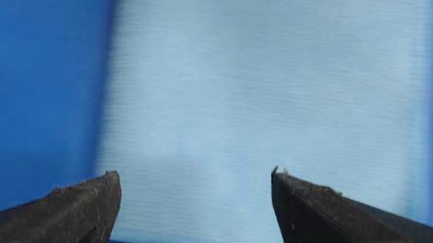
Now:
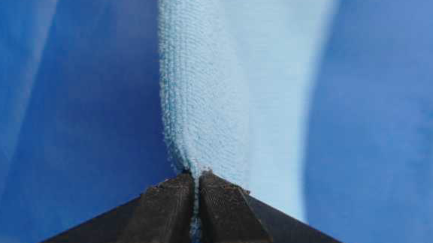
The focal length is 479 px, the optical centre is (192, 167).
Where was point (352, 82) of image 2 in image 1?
out of view
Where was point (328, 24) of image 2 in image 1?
out of view
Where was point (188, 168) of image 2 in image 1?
moved
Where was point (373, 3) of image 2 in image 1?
out of view
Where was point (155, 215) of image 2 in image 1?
on the gripper
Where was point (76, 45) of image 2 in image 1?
out of view
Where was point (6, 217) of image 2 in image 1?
out of view
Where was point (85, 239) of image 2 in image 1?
on the gripper
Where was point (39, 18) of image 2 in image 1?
out of view
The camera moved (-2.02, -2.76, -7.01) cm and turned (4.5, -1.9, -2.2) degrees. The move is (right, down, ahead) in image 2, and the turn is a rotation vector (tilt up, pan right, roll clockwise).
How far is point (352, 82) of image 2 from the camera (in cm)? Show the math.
In image 1: out of view, so can't triangulate
Depth by eye ≈ 30.9 cm
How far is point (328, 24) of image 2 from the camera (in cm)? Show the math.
In image 1: out of view, so can't triangulate
Depth by eye ≈ 31.2 cm
